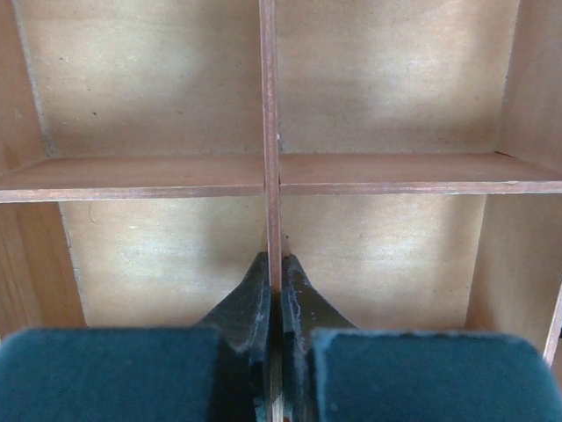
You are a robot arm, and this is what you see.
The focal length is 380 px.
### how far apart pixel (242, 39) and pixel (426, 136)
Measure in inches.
The distance of pixel (242, 39) from pixel (426, 136) is about 2.9 in.

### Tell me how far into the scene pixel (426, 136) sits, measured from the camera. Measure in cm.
The z-distance from the camera to pixel (426, 136) is 14.0 cm.

